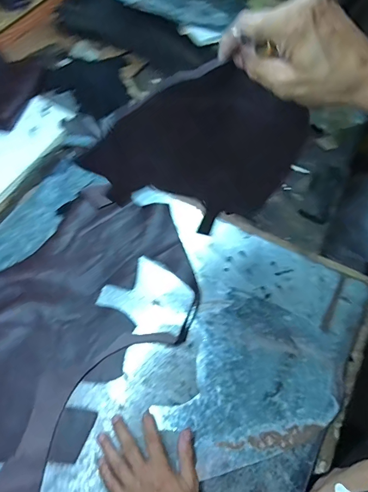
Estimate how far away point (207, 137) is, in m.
0.451
